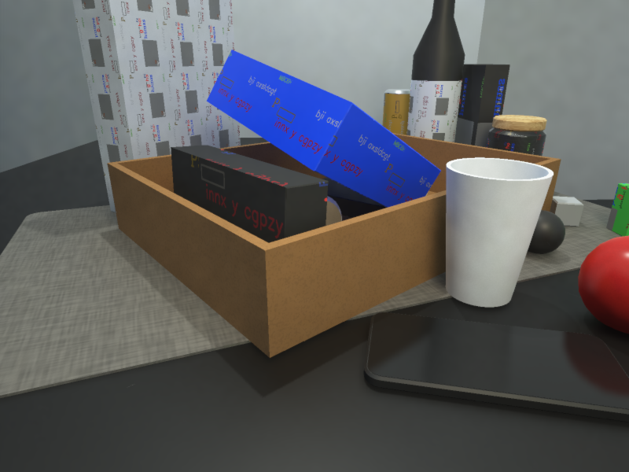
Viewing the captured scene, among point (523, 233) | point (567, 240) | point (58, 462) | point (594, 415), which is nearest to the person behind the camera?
point (58, 462)

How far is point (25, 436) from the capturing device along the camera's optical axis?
0.221 meters

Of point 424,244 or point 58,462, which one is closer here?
point 58,462

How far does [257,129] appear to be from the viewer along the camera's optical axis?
400mm

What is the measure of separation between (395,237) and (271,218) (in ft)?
0.315

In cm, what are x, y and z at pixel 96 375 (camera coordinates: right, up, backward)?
(-13.2, -8.5, -26.3)

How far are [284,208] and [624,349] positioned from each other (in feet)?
0.807

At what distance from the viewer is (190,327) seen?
0.309 m

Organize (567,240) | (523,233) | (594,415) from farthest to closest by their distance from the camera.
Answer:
1. (567,240)
2. (523,233)
3. (594,415)

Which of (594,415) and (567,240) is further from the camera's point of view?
(567,240)

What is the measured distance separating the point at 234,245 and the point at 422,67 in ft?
1.619

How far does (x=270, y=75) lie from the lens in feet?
1.330

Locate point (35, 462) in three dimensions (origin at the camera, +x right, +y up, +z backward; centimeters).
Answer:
(-13.3, -10.8, -20.7)

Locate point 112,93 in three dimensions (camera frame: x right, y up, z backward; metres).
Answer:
(-0.220, 0.156, -0.474)

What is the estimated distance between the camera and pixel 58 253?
16.78 inches

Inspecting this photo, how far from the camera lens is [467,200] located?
1.010ft

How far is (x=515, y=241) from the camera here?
309 millimetres

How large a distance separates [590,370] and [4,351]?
1.204 feet

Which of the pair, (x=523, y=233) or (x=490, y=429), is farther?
(x=523, y=233)

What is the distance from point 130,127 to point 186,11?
0.531ft

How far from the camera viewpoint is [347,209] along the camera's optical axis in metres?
0.519

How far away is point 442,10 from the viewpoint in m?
0.624

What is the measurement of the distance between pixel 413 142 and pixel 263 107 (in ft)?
0.973
